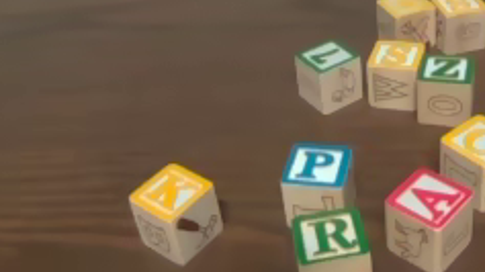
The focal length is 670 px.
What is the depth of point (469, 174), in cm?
31.4
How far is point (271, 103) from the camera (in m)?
0.418
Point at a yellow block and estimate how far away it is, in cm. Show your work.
Pixel: (174, 189)
Endpoints: (148, 211), (193, 173)
Size in the image = √((193 − 148)² + (211 − 173)²) = 59 px
Physical size ≈ 2.8 cm
Distance from the camera = focal length × physical size ÷ size in the image = 670 × 2.8 ÷ 59 = 31.8 cm
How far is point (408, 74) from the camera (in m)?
0.381
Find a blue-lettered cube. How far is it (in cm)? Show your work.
Pixel: (320, 162)
Endpoints: (281, 183), (353, 183)
Size in the image = 353 − 281 = 72 px
Physical size ≈ 3.3 cm
Distance from the camera = focal length × physical size ÷ size in the image = 670 × 3.3 ÷ 72 = 30.7 cm
